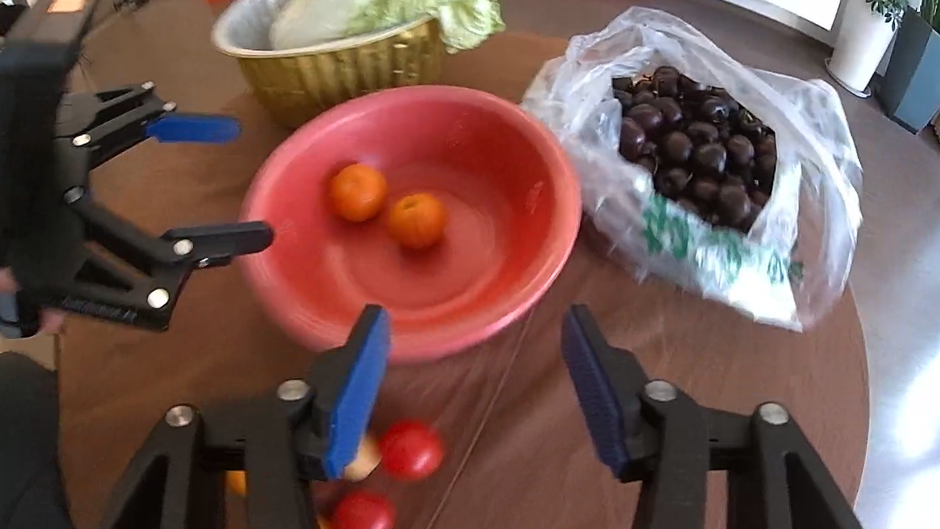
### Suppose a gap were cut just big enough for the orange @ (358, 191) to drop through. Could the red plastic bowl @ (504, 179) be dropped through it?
No.

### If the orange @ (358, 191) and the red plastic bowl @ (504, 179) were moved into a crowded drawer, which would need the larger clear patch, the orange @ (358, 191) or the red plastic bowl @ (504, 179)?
The red plastic bowl.

